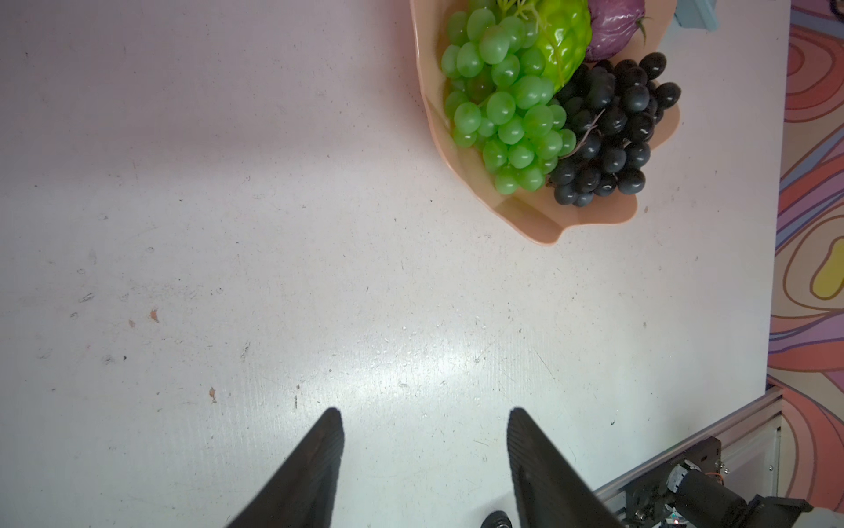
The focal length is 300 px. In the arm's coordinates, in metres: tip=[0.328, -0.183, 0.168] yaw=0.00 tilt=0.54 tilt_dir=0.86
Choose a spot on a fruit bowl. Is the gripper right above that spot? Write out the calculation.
Fruit bowl: at (537, 217)
Spot straight below the gripper: (349, 313)
Error right in the picture: about 0.144 m
Error up in the picture: about 0.073 m
Picture right, in the arm's axes = (cos(yaw), sin(yaw)) = (cos(0.00), sin(0.00)) = (1.000, 0.000)
Picture up, in the arm's axes = (-sin(yaw), cos(yaw)) = (0.000, 1.000)
Move = error right * picture right + error up * picture up = 0.144 * (1.000, 0.000) + 0.073 * (0.000, 1.000) = (0.144, 0.073) m
Target = tip + move = (0.328, -0.183) + (0.144, 0.073) = (0.472, -0.110) m
Length of the move = sqrt(0.144^2 + 0.073^2) = 0.161 m
Lined up (within 0.02 m)? 0.161 >= 0.02, so no
